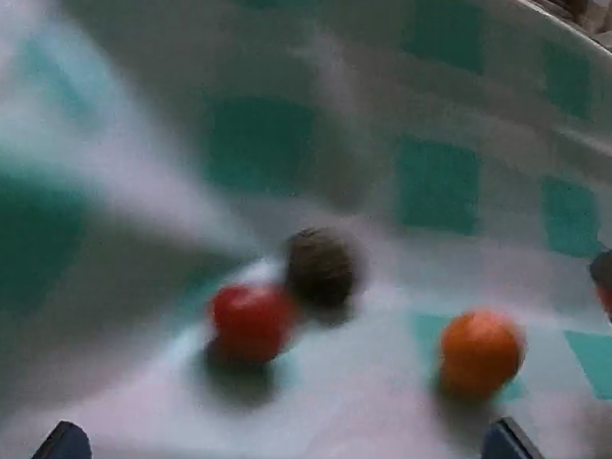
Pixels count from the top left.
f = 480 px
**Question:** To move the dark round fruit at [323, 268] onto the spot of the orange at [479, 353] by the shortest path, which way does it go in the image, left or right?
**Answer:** Right.

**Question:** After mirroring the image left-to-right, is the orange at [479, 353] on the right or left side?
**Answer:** Left.

